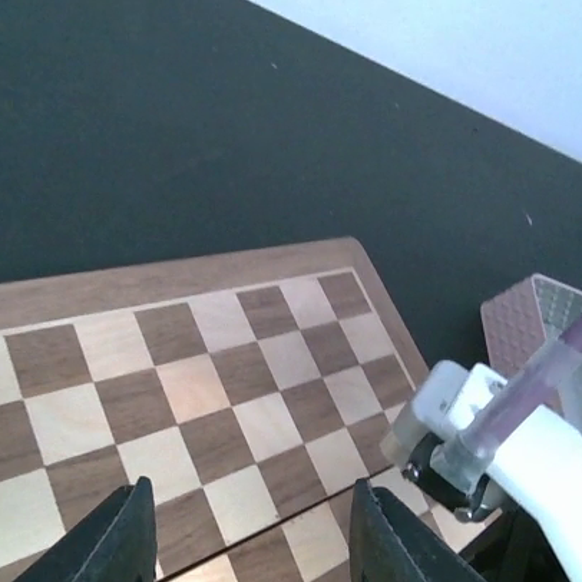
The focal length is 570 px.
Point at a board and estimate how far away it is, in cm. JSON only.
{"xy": [241, 379], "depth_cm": 28.7}
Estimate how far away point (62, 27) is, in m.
0.376
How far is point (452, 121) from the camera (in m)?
0.581
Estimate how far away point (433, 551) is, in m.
0.068
